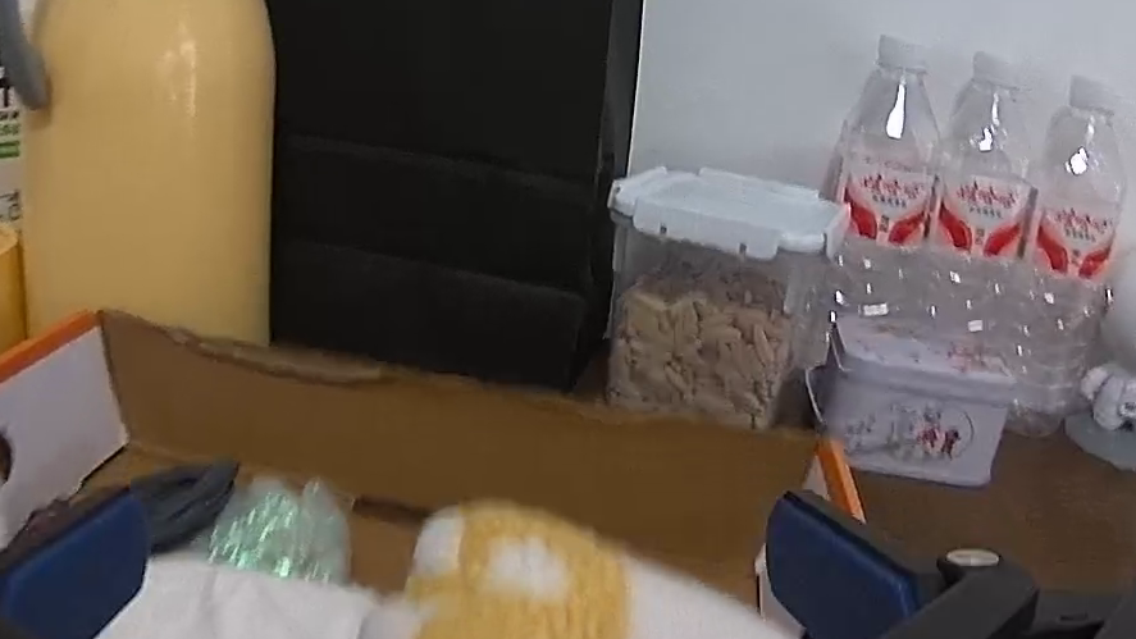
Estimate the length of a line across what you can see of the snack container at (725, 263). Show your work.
Actual size ≈ 12.1 cm
Edges: (615, 279), (828, 314)
Apparent size = √((828 - 615)² + (314 - 279)²) = 216 px
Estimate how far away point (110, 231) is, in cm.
44.8
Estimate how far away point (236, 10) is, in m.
0.453
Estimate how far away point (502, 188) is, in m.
0.528
